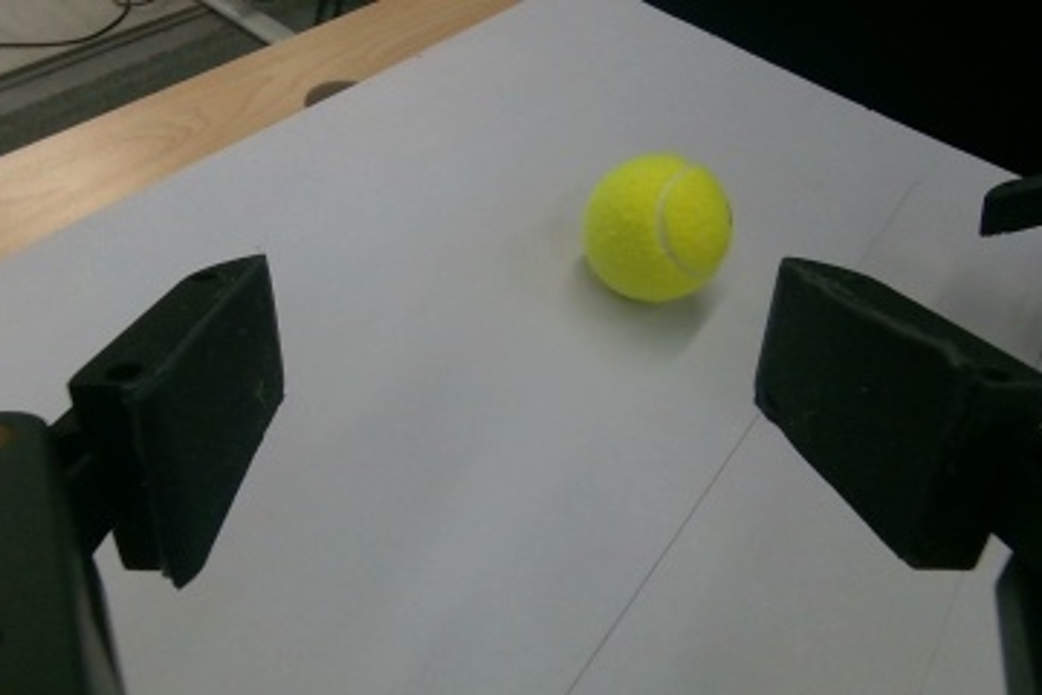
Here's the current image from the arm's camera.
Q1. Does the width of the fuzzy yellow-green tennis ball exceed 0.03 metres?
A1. yep

